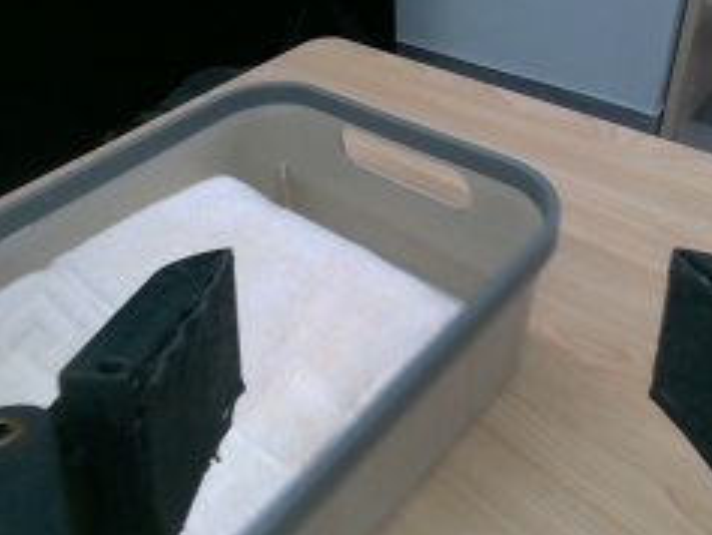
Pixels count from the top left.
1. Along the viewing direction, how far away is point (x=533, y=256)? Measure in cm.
23
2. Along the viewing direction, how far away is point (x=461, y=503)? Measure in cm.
25
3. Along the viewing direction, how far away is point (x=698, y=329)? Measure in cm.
8
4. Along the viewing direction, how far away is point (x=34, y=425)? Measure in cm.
7
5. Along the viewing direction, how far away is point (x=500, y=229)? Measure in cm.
28
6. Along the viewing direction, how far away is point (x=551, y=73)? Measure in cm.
145
